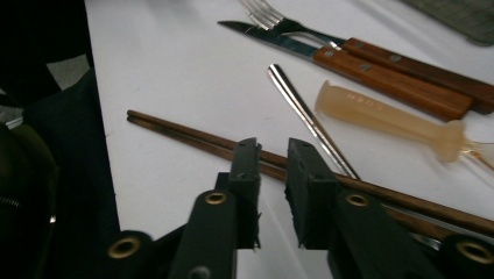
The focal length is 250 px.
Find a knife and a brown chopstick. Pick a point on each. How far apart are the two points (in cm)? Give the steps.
Knife: at (431, 98), depth ~ 14.2 cm
Brown chopstick: at (206, 142), depth ~ 16.3 cm
Difference in the image plane ~ 13.3 cm
Depth difference = 16.3 - 14.2 = 2.1 cm
Total distance = sqrt(difference in the image plane**2 + depth difference**2) = sqrt(13.3**2 + 2.1**2) = 13.5 cm
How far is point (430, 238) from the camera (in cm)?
9.2
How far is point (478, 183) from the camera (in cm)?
12.5
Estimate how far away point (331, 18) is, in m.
0.21
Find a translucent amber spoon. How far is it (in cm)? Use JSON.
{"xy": [341, 104], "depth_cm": 15.0}
